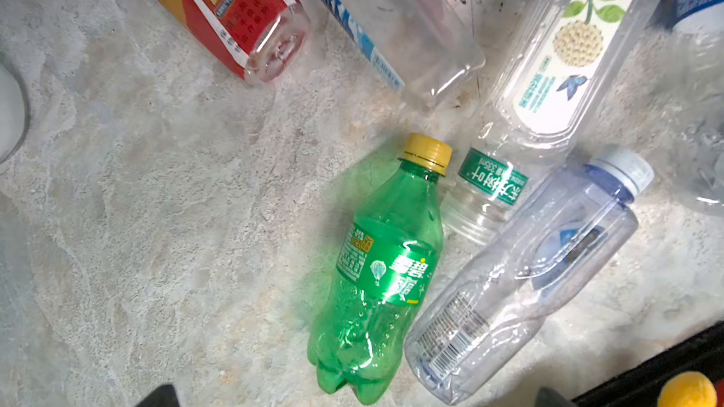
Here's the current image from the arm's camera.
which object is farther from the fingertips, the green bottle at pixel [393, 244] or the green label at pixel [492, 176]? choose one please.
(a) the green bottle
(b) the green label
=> (b) the green label
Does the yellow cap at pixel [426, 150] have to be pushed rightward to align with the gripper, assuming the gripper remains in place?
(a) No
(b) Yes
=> (a) No
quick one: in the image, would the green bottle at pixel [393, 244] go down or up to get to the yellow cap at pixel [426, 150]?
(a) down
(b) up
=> (b) up
